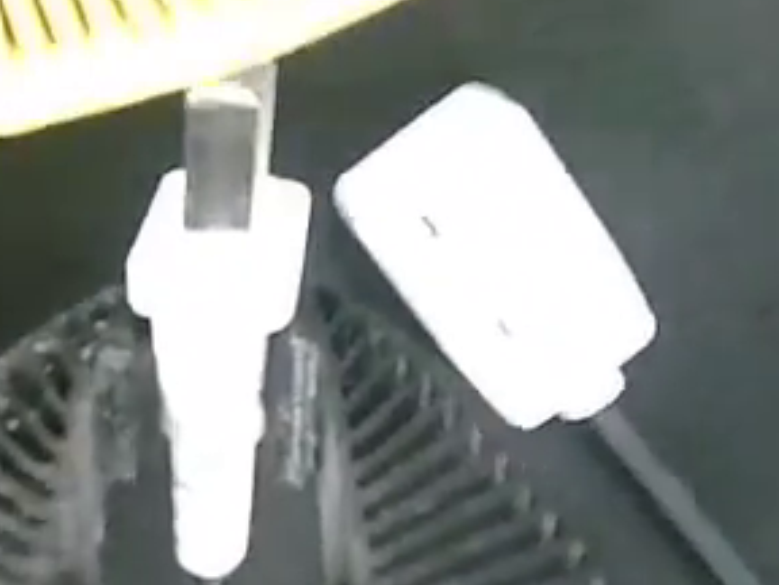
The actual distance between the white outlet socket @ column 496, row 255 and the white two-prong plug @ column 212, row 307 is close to 3.0 in.
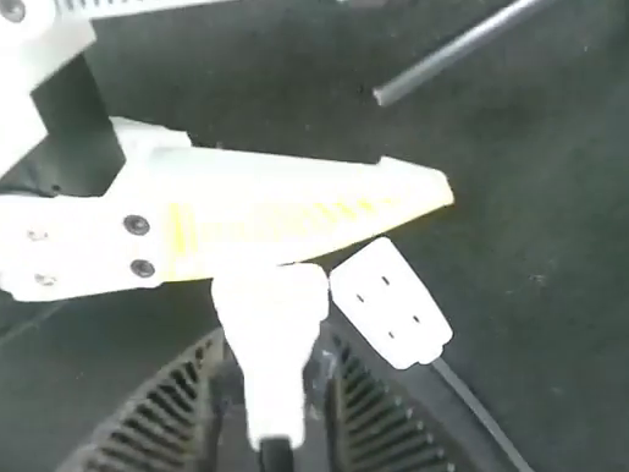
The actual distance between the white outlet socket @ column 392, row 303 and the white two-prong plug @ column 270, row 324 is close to 4.3 in.
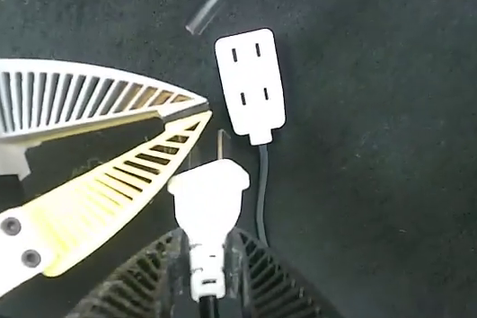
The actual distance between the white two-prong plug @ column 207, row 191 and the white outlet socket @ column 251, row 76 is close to 3.8 in.
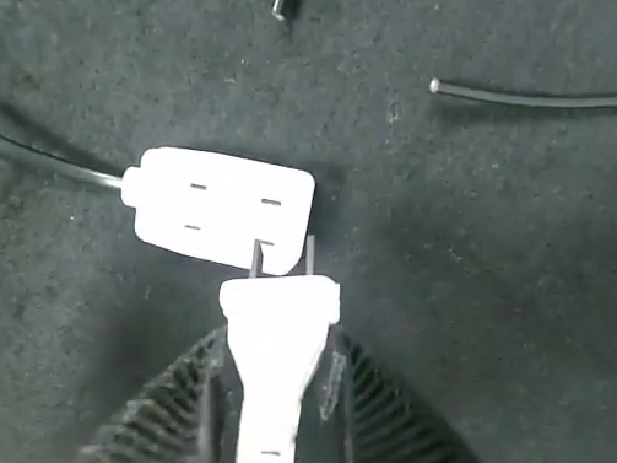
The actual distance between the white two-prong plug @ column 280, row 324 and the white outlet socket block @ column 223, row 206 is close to 2.3 in.
